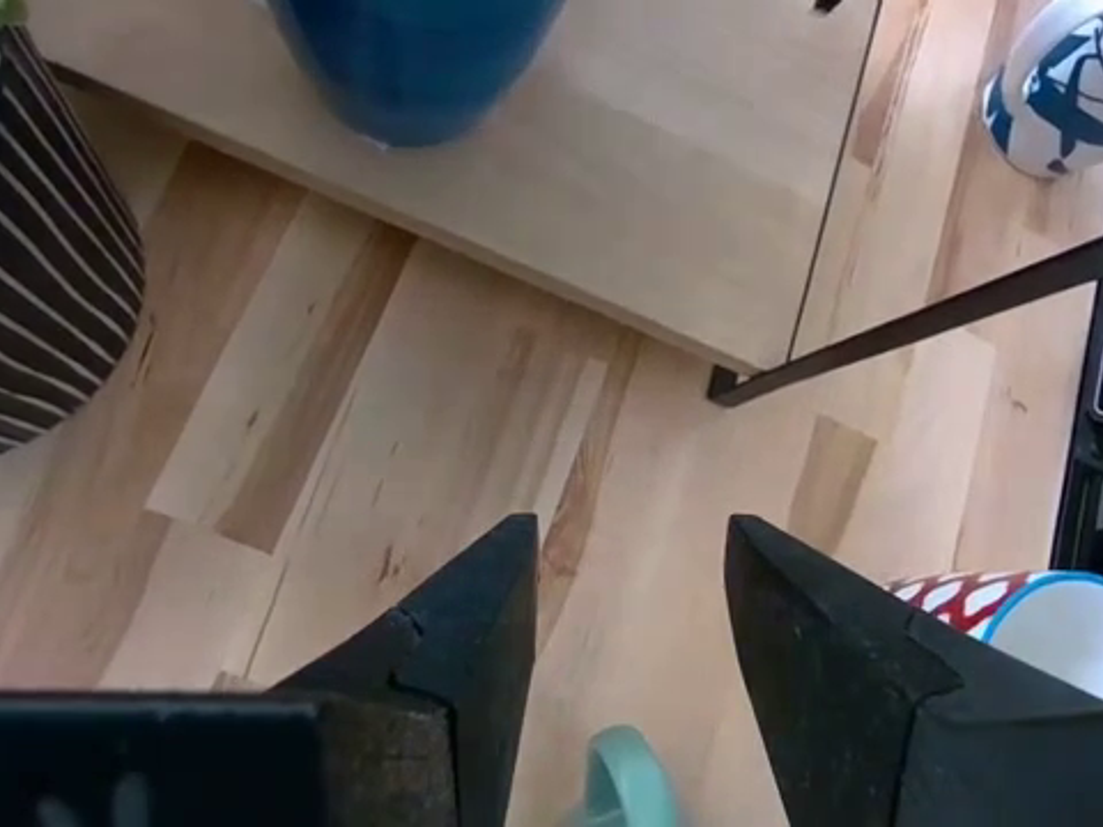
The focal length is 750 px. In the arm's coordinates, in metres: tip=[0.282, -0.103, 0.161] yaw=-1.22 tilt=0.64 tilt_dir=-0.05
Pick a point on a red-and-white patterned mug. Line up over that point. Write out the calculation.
Red-and-white patterned mug: pixel (1067, 621)
Where the gripper would land: (474, 578)
Error right in the image ≈ 0.170 m
Error up in the image ≈ -0.014 m
Image right, in the arm's axes = (cos(yaw), sin(yaw)) = (cos(-1.22), sin(-1.22)) = (0.344, -0.939)
Image up, in the arm's axes = (-sin(yaw), cos(yaw)) = (0.939, 0.344)
Move = error right × image right + error up × image up = 0.170 × (0.344, -0.939) + (-0.014) × (0.939, 0.344) = (0.045, -0.164) m
Target = tip + move = (0.282, -0.103) + (0.045, -0.164) = (0.327, -0.267) m
Length of the move = √(0.045² + (-0.164)²) = 0.170 m
Lined up before the move (within 0.02 m)? 0.170 ≥ 0.02, so no
